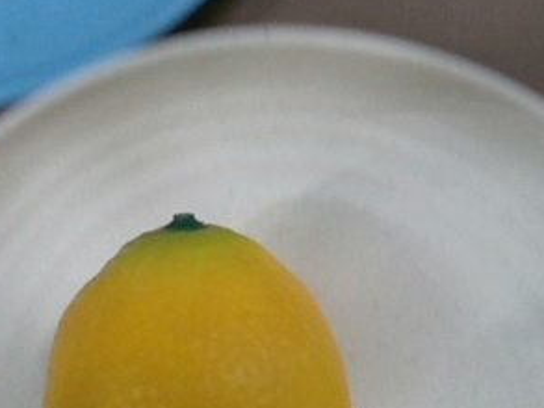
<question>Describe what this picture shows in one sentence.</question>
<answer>A yellow lemon-like fruit with a green stem end sits on an off-white plate, with part of a blue object in the top left corner on a brown surface.</answer>
<question>Give the 3D distance separating point column 17, row 394 and point column 431, row 136. [m]</question>
<answer>0.125</answer>
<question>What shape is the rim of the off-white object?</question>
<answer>Curved, like part of a circle</answer>
<question>Which of point column 238, row 340 and point column 414, row 360 is at the front, depth-wise?</question>
<answer>point column 238, row 340</answer>
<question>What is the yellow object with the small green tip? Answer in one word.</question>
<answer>Lemon</answer>
<question>Can you tell if point column 431, row 136 is more than 0.081m away from the camera? Reply YES or NO.</question>
<answer>YES.</answer>
